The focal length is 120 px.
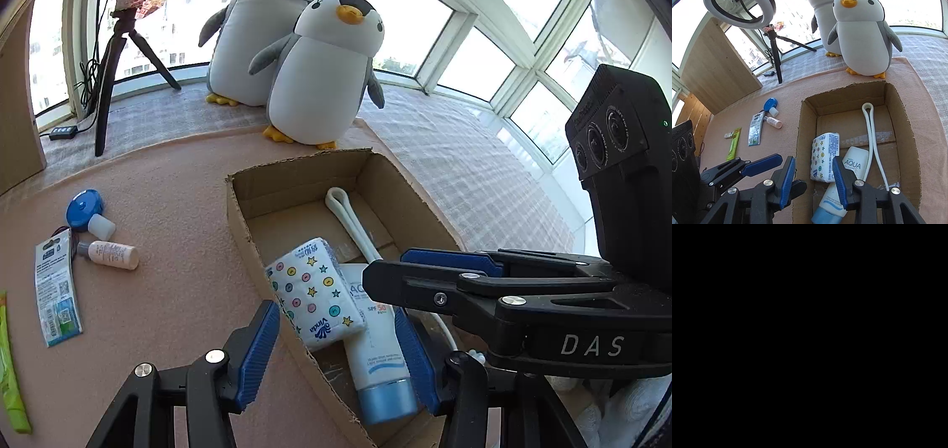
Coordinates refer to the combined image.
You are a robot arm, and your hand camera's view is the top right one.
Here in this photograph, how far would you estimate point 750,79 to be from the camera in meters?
0.472

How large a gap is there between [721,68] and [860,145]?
602mm

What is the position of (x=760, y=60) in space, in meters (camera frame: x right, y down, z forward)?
(-0.255, -0.271, 0.563)

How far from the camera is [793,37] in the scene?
0.457m

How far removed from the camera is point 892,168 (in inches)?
6.08

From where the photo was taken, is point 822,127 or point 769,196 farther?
point 822,127

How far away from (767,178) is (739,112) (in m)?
0.362

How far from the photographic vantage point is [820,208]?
14.2 cm

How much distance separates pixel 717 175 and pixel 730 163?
31 mm

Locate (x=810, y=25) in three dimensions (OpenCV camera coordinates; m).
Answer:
(0.000, -0.351, 0.412)

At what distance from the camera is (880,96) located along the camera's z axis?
8.26 inches

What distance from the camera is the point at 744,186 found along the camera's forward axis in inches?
10.76

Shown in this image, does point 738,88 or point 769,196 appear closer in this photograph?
point 769,196

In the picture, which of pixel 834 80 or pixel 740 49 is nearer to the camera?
pixel 834 80

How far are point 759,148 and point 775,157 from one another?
192 millimetres

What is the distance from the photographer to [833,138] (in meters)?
0.183

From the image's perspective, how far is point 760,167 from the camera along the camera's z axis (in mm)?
142
